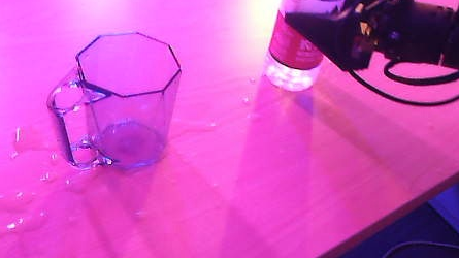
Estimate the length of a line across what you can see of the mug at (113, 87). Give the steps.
Actual size ≈ 12.2 cm
Endpoints: (97, 164), (126, 33)
Size in pixels = √((126 - 97)² + (164 - 33)²) = 134 px
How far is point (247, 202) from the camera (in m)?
0.432
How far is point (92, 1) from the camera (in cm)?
60.5
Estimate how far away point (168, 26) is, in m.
0.600
